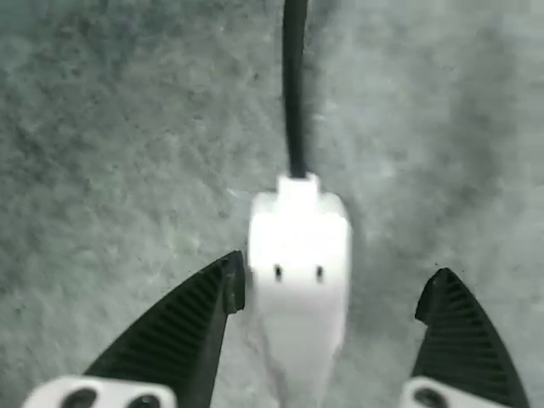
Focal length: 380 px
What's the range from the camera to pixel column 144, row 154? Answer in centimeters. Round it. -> Approximately 12 centimeters.
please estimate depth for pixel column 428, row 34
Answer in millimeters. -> Approximately 101 millimeters.
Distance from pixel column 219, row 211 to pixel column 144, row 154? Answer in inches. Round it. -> Approximately 1 inch.
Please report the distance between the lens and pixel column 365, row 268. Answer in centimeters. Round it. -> Approximately 13 centimeters.
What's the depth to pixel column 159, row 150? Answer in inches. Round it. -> Approximately 5 inches.
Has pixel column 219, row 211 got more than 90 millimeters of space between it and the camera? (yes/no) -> Yes.
